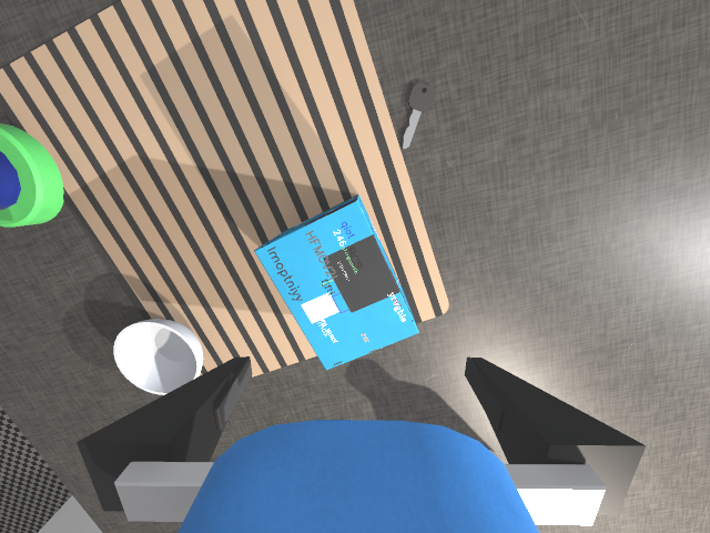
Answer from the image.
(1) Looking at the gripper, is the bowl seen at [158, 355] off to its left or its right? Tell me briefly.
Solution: Left, I think.
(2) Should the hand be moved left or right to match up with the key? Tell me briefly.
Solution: For the key, it's right.
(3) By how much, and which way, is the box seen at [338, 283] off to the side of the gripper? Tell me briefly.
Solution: My estimate is 0.5 in to the left.
